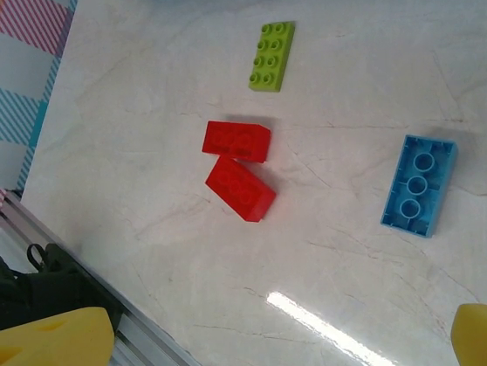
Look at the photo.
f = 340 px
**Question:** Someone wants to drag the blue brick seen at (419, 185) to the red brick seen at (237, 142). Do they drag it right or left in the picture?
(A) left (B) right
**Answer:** (A) left

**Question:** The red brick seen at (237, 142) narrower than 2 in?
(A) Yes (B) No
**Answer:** (A) Yes

